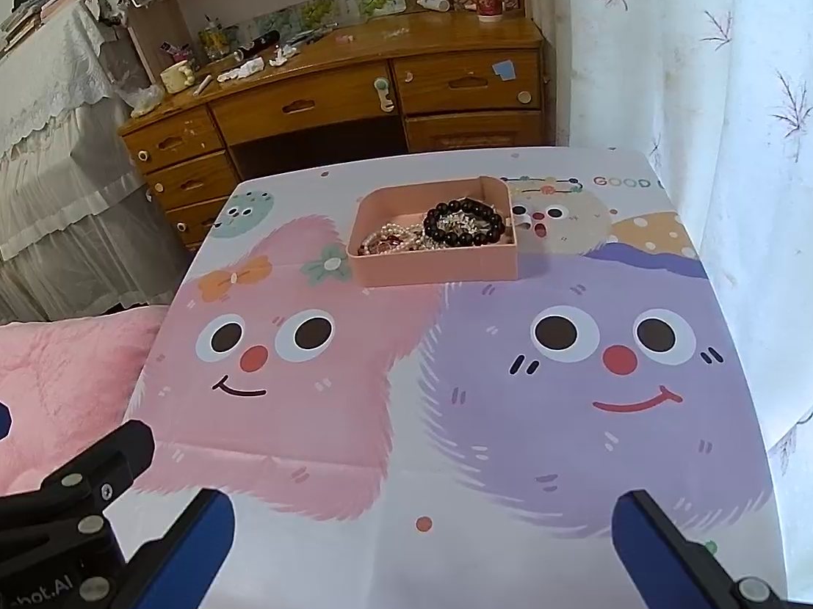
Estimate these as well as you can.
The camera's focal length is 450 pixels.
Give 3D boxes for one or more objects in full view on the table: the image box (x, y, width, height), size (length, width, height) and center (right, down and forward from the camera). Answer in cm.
- pink tray: [347, 176, 171, 111], [18.4, 14.6, 3.5], [2.7, -8.1, 50.7] cm

